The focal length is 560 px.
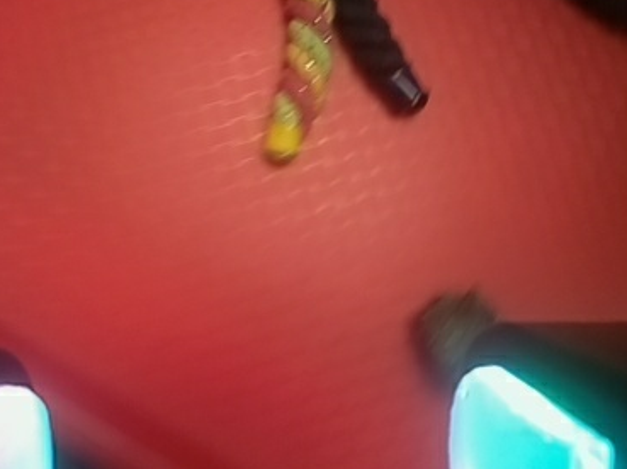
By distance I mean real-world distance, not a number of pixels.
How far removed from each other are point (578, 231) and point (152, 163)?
16.8cm

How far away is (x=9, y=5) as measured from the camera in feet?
0.661

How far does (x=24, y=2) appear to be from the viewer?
203 millimetres

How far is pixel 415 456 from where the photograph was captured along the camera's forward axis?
0.706 ft

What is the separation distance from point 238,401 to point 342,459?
0.140 feet

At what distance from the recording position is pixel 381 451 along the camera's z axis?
8.42 inches

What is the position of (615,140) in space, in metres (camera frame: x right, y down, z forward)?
(0.123, -0.038, 0.235)

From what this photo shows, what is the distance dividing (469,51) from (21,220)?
188 millimetres

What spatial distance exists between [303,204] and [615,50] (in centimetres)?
14.6

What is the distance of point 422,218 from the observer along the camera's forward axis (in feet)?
0.728

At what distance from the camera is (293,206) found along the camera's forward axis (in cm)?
21.4

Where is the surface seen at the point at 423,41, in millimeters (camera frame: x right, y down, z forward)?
(45, -77, 225)

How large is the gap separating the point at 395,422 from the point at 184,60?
158 mm

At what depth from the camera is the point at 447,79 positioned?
22.6 centimetres

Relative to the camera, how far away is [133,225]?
205 mm

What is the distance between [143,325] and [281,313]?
5.1 cm

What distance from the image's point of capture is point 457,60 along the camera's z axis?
227mm

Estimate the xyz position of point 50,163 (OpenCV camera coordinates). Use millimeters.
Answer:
(-100, -26, 201)
